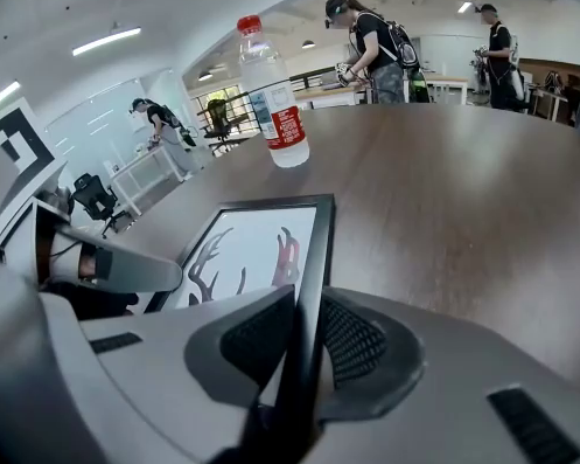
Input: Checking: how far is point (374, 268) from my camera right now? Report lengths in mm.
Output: 118 mm.
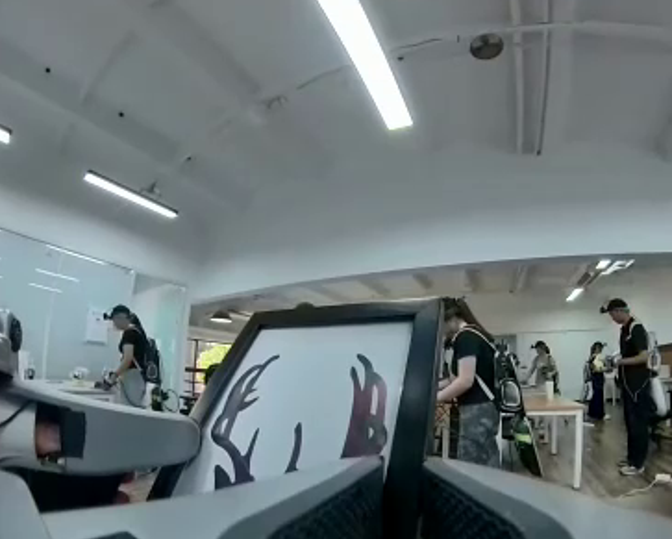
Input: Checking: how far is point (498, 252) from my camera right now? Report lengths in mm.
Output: 2366 mm.
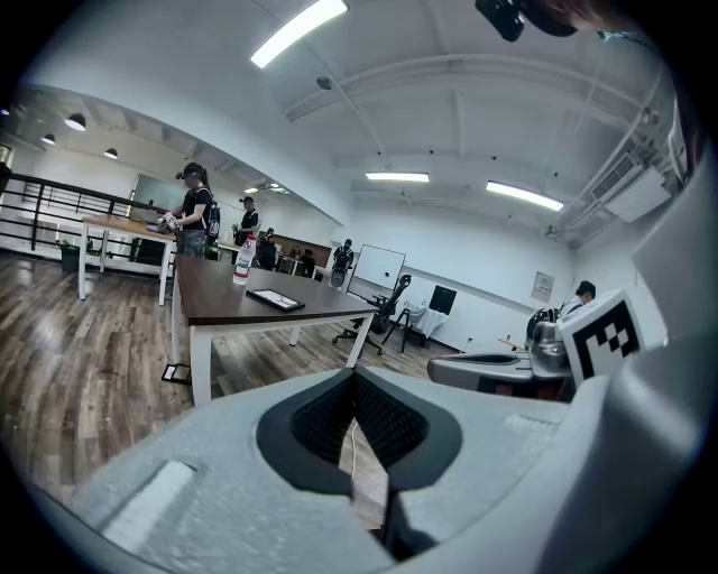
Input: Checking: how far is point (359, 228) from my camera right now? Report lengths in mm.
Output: 4391 mm.
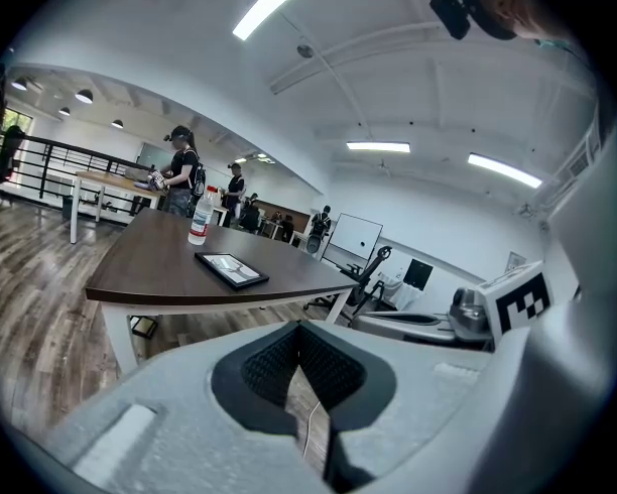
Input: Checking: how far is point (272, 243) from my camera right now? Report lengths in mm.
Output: 1114 mm.
